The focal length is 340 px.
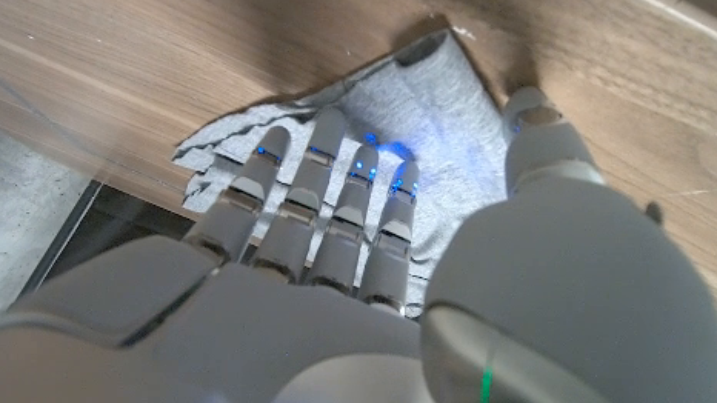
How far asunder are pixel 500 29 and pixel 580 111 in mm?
51

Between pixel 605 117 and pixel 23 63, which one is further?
pixel 23 63

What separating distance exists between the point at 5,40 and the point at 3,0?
7.3 cm

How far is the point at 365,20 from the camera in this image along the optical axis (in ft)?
0.454

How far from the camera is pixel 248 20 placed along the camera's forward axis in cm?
16.0

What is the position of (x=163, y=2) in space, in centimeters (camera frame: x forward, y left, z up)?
(16.7, 9.6, 9.1)

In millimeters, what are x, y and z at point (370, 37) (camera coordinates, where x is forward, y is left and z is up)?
(145, -5, 64)

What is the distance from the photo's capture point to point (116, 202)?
729mm

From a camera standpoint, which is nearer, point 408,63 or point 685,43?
point 685,43

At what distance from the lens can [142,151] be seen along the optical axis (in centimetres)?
40.2

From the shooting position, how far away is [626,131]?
0.143 m

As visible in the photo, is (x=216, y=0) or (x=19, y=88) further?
(x=19, y=88)

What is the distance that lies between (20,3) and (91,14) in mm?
58

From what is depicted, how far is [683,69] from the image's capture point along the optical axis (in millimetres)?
113

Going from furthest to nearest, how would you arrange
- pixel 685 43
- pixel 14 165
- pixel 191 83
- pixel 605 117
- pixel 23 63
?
1. pixel 14 165
2. pixel 23 63
3. pixel 191 83
4. pixel 605 117
5. pixel 685 43

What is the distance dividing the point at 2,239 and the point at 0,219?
1.59 inches

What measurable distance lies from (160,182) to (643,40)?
0.568 metres

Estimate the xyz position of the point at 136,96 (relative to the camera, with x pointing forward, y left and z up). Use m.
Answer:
(0.273, 0.179, 0.078)

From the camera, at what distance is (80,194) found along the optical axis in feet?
2.398

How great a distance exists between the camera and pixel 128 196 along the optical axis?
0.737 m

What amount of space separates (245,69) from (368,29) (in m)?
0.085

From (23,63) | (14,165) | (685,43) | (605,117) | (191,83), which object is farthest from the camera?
(14,165)

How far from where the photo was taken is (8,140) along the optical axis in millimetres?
611
